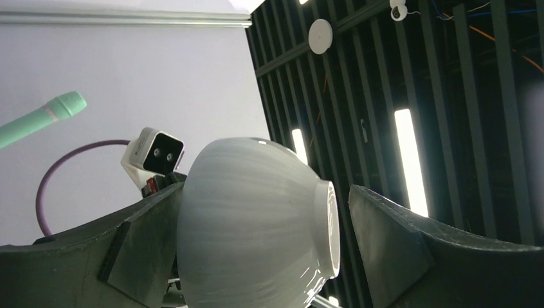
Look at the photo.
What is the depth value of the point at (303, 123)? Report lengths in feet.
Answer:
8 ft
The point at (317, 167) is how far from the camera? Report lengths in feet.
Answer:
7 ft
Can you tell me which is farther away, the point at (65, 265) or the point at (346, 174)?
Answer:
the point at (346, 174)
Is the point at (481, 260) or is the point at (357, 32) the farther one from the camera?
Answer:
the point at (357, 32)
